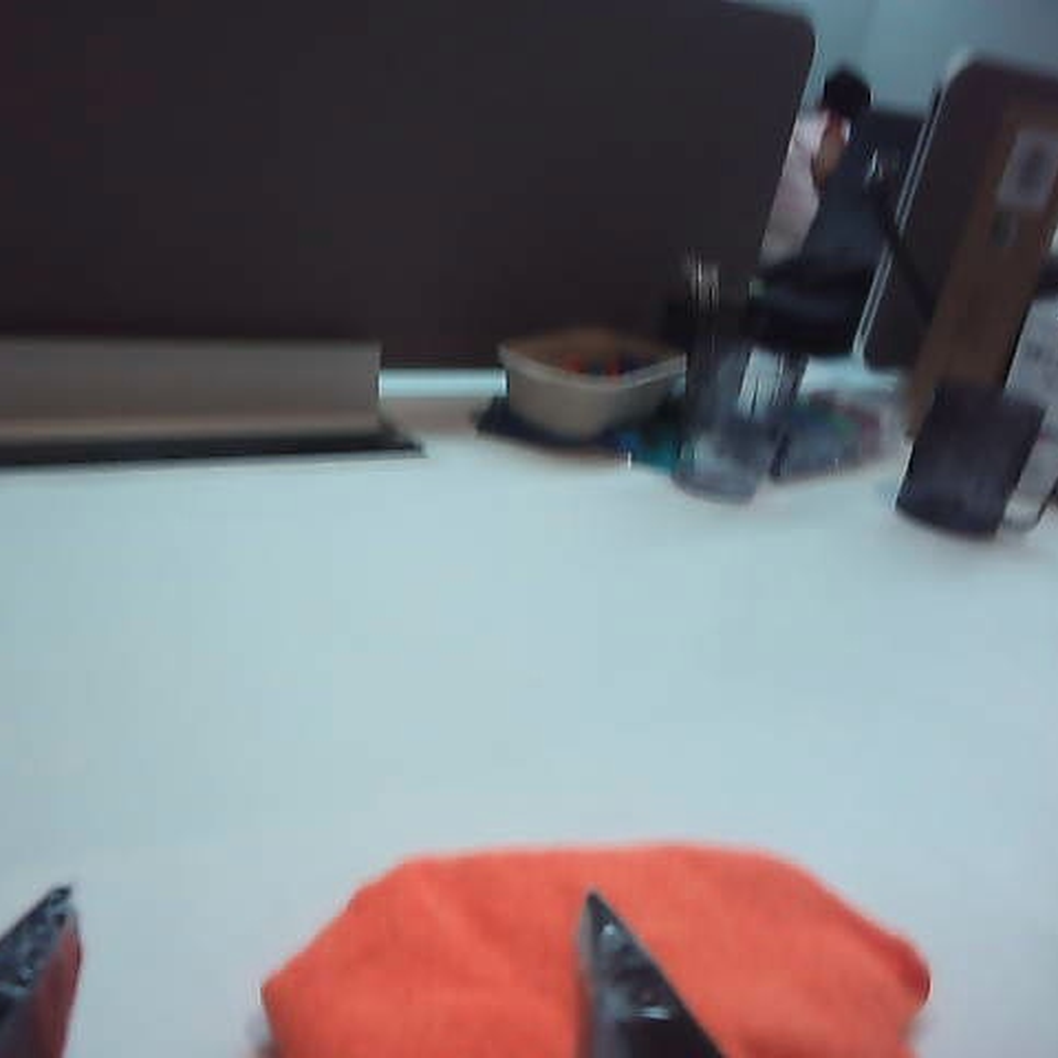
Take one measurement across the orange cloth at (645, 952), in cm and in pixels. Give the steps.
Real span ~ 20.2 cm
Edge pixels: (300, 952), (918, 952)
Span in the image = 918 - 300 = 618 px
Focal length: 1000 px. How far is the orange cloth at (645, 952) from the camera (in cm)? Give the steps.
Depth = focal length * real span / span in the image = 1000 * 20.2 / 618 = 32.7 cm
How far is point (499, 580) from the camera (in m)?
0.570
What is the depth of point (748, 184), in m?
0.927
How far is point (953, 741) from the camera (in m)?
0.481
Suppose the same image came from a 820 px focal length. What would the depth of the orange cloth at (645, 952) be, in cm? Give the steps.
Depth = focal length * real span / span in the image = 820 * 20.2 / 618 = 26.8 cm
